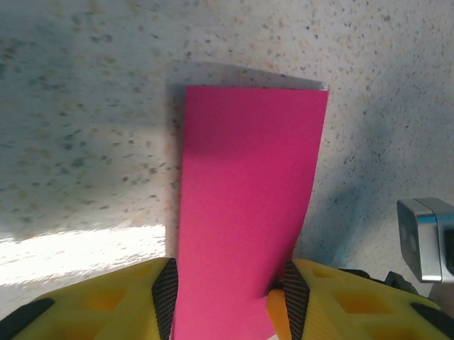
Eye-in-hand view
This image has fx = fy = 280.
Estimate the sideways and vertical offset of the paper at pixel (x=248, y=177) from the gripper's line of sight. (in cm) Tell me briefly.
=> Go 0.9 cm right and 0.2 cm up.
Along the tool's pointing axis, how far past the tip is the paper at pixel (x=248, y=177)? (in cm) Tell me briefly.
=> 6.2 cm or so.
